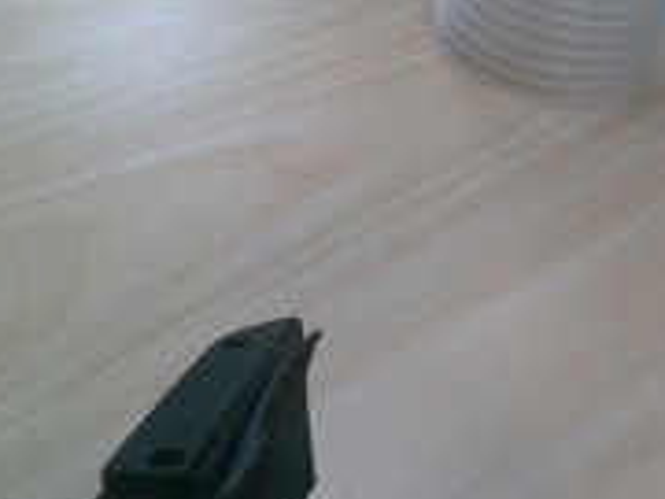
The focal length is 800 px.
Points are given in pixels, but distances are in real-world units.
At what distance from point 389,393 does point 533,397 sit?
0.03 metres

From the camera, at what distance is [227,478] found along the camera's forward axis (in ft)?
0.25

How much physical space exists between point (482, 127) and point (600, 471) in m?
0.10

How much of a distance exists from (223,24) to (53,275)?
9.4 cm

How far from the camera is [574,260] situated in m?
0.19

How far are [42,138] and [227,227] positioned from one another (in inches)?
1.99

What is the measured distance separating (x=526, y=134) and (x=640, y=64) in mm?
43

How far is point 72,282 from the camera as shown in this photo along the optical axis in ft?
0.58

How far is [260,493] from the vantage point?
0.08m

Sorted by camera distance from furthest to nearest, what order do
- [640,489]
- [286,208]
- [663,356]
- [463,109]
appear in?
[463,109], [286,208], [663,356], [640,489]

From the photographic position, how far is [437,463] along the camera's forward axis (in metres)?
0.15

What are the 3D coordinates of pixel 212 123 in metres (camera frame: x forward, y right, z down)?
(0.211, -0.029, -0.031)

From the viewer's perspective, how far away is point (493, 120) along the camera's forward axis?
218 mm

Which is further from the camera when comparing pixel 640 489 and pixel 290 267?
pixel 290 267

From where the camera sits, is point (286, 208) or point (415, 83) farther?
point (415, 83)

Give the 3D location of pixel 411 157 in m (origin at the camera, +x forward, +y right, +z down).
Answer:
(0.207, 0.021, -0.023)

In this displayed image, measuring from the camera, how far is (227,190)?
197mm

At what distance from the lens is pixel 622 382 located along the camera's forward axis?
0.17 metres

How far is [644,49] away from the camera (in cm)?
21.9

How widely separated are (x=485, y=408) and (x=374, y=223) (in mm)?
54

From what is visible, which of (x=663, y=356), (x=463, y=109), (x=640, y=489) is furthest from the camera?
(x=463, y=109)

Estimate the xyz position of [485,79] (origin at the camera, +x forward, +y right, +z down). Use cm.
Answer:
(22.7, 4.4, -4.8)

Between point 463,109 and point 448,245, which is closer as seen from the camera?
point 448,245
